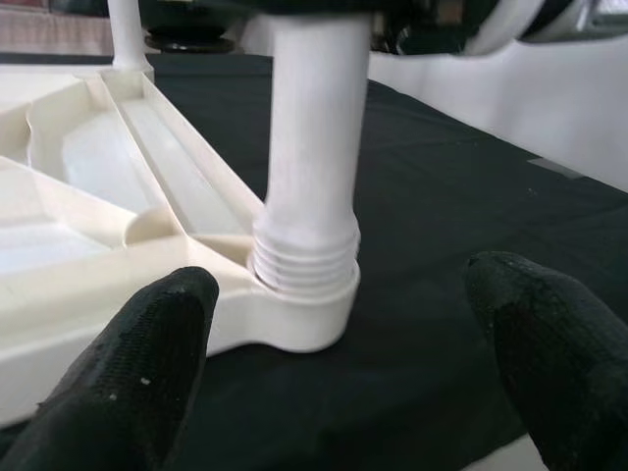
Query: Based on this photo, what's the distance between point (592, 186) and point (484, 141)?
a: 10.3 inches
b: 4.3 inches
c: 6.6 inches
d: 16.1 inches
Result: c
Query: Give an estimate of the distance between point (173, 132) and point (488, 287).
a: 15.5 inches
b: 10.1 inches
c: 23.7 inches
Result: a
Query: Tell me how far it is between point (264, 403) and point (525, 355).
a: 2.6 inches
b: 11.5 inches
c: 5.5 inches
Result: c
Query: Estimate the camera's range to point (592, 186).
a: 18.8 inches
b: 35.0 inches
Result: a
Query: Okay, point (264, 403) versus point (525, 355): which one's closer to the camera?
a: point (264, 403)
b: point (525, 355)
Result: b
